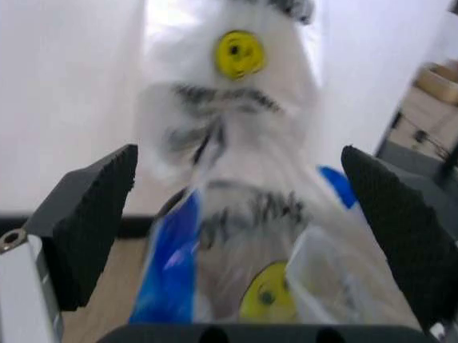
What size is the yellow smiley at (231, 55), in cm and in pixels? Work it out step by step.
Physical span ≈ 8.0 cm
Edges: (216, 62), (260, 45)
Span in pixels = √((260 - 216)² + (62 - 45)²) = 47 px
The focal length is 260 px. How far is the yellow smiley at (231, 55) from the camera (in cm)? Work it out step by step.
Distance = focal length · physical span / span in pixels = 260 · 8.0 / 47 = 44.3 cm
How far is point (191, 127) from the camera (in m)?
0.436
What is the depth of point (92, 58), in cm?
38.6
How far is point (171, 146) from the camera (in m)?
0.425
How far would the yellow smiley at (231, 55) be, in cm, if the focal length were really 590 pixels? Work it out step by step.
Distance = focal length · physical span / span in pixels = 590 · 8.0 / 47 = 100.4 cm
